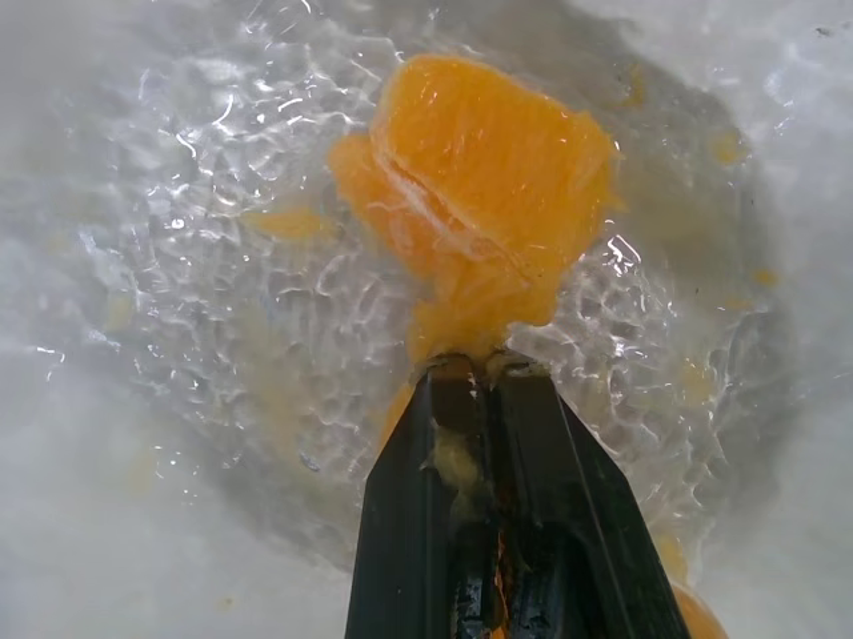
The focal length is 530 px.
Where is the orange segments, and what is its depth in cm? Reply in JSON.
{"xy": [480, 175], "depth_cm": 8.0}
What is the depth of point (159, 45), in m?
0.105
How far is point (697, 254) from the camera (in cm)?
9.7
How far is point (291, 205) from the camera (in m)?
0.108
